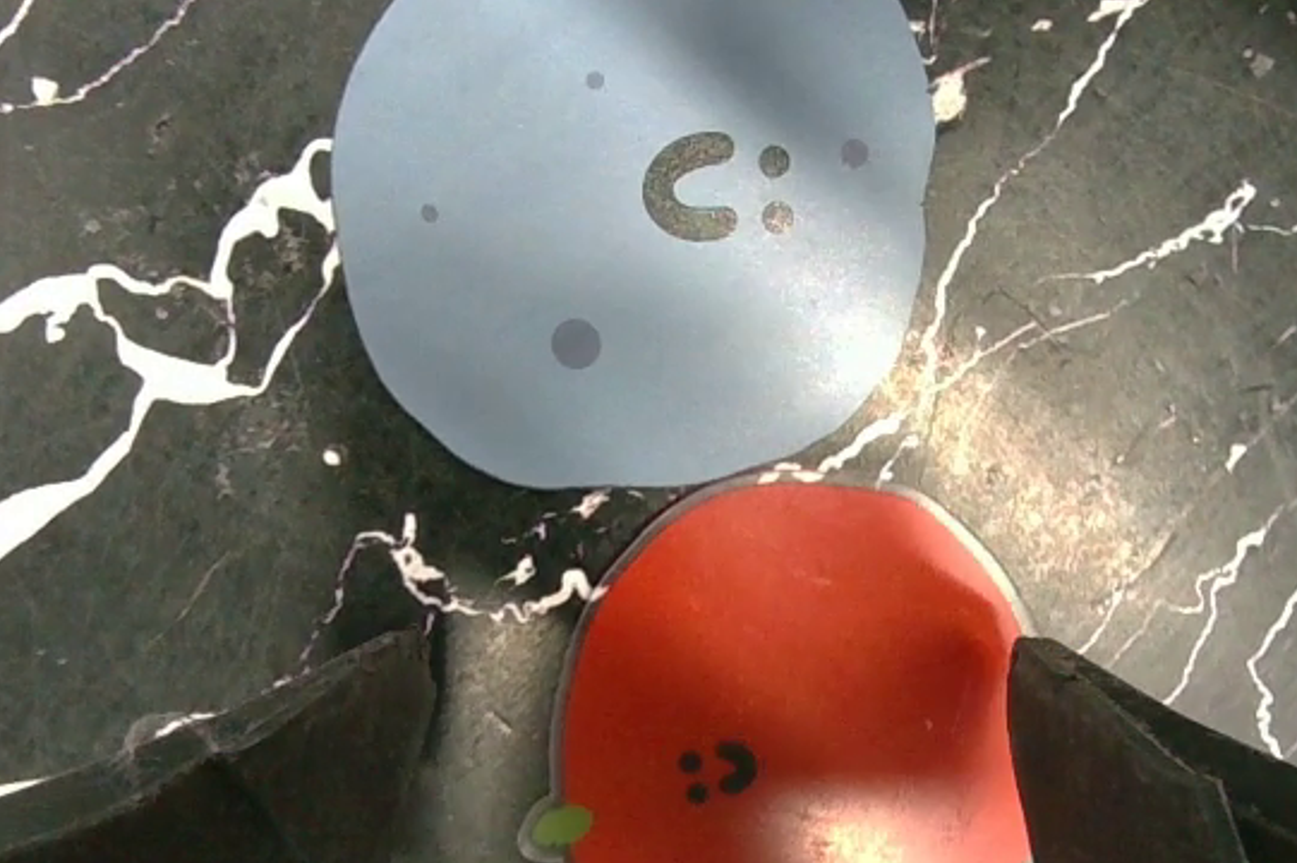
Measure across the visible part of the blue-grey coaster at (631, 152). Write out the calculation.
Actual size ≈ 8.2 cm
Edge pixels: (339, 219), (921, 219)
Apparent size = 921 − 339 = 582 px
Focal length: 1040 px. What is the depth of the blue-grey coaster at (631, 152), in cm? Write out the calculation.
Distance from the camera = focal length × actual size ÷ apparent size = 1040 × 8.2 ÷ 582 = 14.7 cm
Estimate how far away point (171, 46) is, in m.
0.140
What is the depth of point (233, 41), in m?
0.141
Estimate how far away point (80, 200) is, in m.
0.143
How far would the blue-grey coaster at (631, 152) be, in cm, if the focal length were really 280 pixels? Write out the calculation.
Distance from the camera = focal length × actual size ÷ apparent size = 280 × 8.2 ÷ 582 = 3.9 cm
